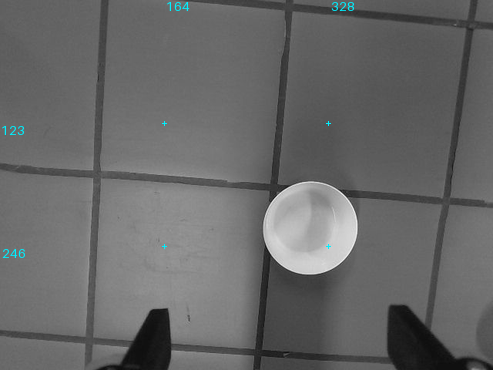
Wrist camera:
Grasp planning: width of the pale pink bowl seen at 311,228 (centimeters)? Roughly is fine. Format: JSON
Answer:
{"result_cm": 12}
